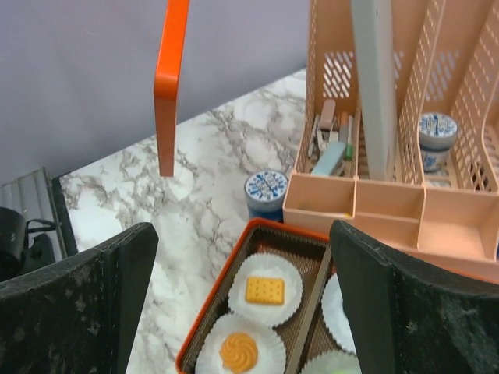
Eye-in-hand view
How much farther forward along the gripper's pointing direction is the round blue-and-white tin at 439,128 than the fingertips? 0.279 m
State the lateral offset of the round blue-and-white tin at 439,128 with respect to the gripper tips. right by 0.288 m
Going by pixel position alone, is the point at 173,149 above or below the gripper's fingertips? above
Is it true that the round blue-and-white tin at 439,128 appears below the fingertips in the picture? no
